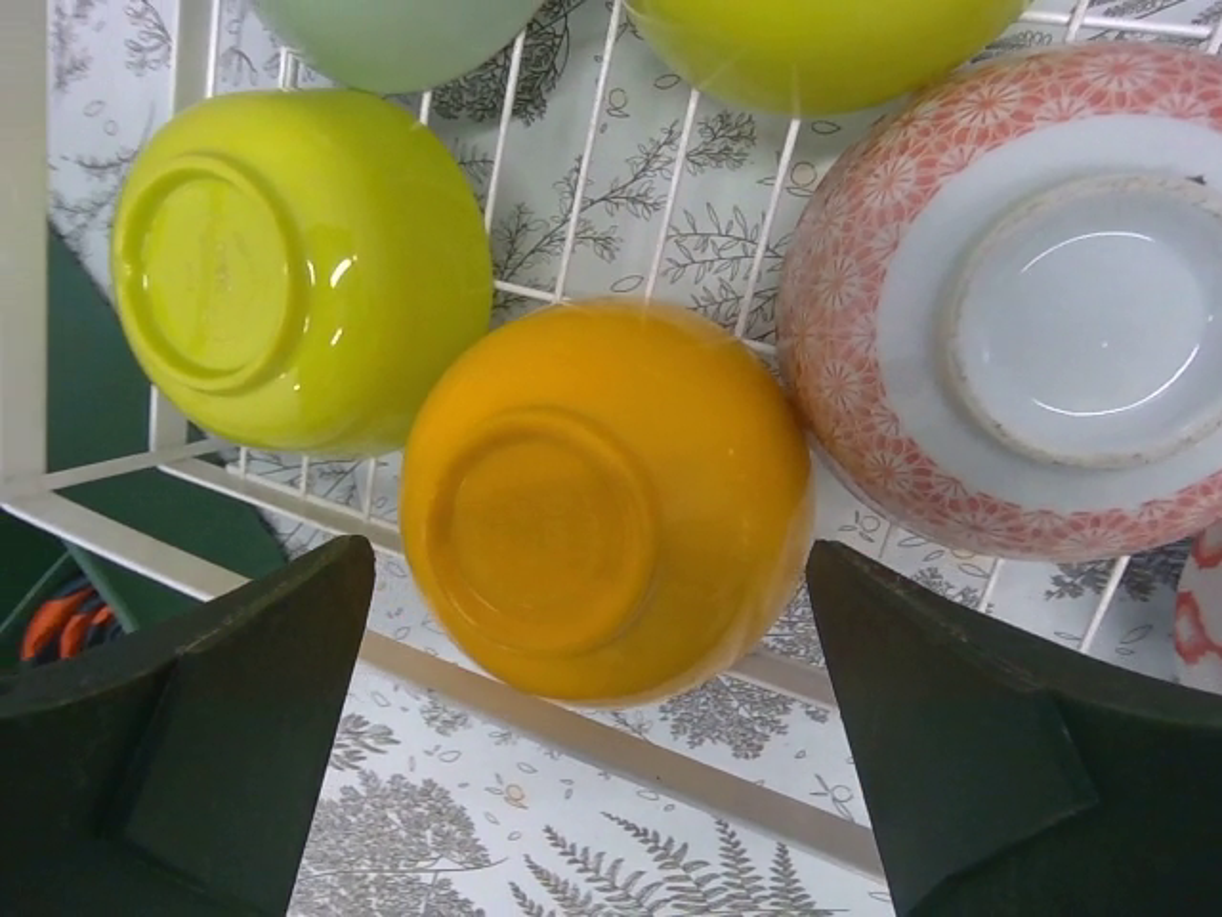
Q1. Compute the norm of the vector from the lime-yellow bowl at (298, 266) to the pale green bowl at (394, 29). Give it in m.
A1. around 0.066 m

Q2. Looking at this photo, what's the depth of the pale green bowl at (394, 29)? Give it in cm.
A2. around 18.7 cm

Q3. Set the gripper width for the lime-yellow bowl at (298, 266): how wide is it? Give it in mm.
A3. around 101 mm

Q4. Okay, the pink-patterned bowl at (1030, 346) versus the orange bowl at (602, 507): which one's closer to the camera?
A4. the pink-patterned bowl

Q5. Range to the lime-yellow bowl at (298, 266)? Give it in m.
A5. around 0.179 m

